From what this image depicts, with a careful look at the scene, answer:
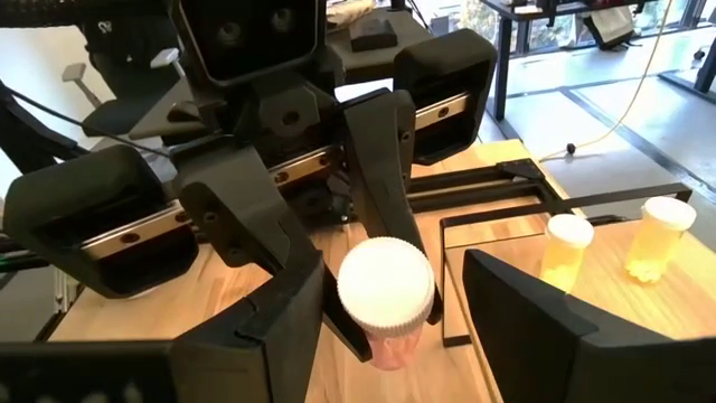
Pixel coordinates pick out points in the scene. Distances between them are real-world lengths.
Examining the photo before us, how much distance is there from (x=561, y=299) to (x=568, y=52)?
4096mm

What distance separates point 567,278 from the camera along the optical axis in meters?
0.251

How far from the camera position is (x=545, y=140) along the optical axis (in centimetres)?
227.6

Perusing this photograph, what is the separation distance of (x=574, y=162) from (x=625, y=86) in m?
1.205

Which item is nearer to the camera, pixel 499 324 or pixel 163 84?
pixel 499 324

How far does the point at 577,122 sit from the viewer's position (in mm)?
2393

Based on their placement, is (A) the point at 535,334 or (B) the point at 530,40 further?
(B) the point at 530,40

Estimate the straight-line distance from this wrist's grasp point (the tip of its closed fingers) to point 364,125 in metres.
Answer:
0.057

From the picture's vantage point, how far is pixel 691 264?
267 millimetres

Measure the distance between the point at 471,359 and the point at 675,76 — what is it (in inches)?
131.87

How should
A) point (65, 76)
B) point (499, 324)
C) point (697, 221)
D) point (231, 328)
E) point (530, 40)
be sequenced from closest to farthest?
point (231, 328)
point (499, 324)
point (697, 221)
point (65, 76)
point (530, 40)

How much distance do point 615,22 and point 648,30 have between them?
40.3 centimetres

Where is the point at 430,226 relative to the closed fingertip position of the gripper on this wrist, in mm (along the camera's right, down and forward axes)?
(89, 20, 448)

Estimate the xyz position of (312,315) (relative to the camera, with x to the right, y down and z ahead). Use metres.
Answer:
(-0.013, 0.028, 0.088)

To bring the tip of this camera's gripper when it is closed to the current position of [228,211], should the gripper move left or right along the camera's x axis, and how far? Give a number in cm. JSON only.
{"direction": "left", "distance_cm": 5.6}

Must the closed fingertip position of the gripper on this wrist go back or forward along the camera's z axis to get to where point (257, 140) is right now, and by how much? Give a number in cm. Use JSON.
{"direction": "forward", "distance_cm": 2.9}

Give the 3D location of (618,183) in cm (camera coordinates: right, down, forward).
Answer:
(131.7, -9.7, 187.3)

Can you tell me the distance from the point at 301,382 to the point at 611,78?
354.5 centimetres

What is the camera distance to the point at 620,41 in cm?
325.0

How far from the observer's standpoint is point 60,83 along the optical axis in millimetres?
2501

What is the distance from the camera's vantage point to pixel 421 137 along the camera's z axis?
7.15 inches

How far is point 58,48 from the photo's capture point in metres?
2.524

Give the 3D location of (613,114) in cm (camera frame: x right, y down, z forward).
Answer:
(167.2, -58.6, 241.8)

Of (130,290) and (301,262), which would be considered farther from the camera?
(130,290)

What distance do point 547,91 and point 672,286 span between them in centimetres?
298.8

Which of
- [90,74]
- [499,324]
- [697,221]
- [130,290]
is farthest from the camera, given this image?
[90,74]

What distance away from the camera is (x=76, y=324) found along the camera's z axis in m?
0.492
